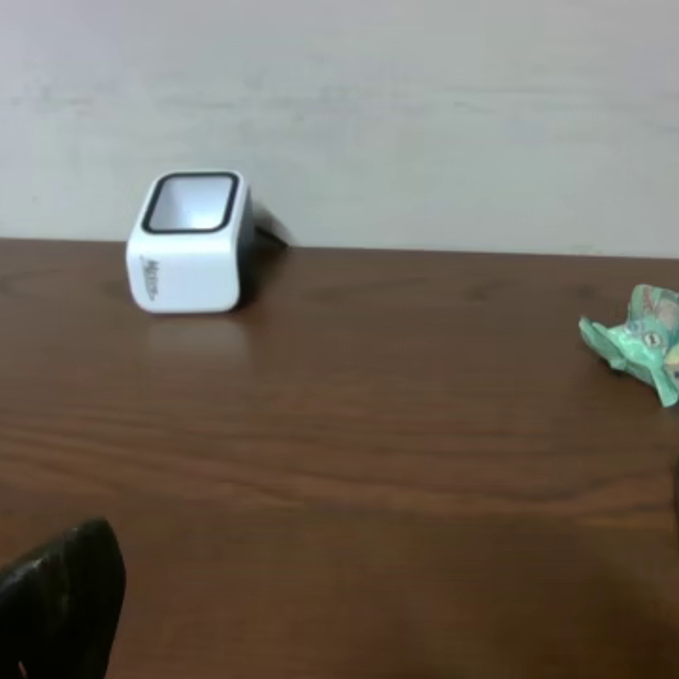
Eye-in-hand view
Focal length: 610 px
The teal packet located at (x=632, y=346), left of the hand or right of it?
Right.
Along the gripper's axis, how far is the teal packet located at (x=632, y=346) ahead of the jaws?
Approximately 307 mm.
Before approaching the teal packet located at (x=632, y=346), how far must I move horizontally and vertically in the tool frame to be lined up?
144 mm right, then 108 mm down.
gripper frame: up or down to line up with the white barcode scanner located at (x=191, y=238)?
Down.
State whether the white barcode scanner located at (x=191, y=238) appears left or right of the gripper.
Left.
